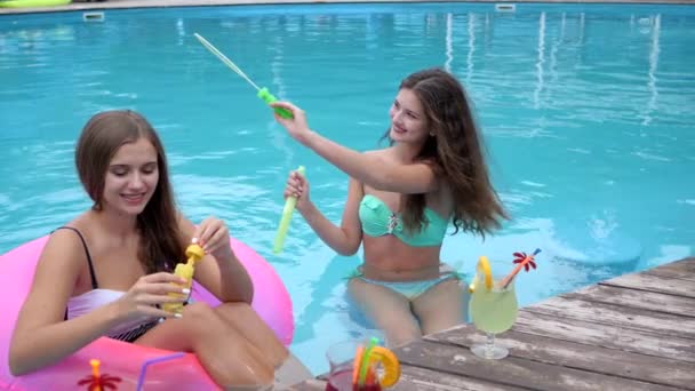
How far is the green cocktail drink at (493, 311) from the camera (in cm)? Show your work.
Edges: (493, 288), (493, 334)
Actual size ≈ 11.2 cm
Size in pixels = 334 − 288 = 46 px
Focal length ≈ 840 px
Depth = focal length × actual size / size in pixels = 840 × 11.2 / 46 = 204.5 cm
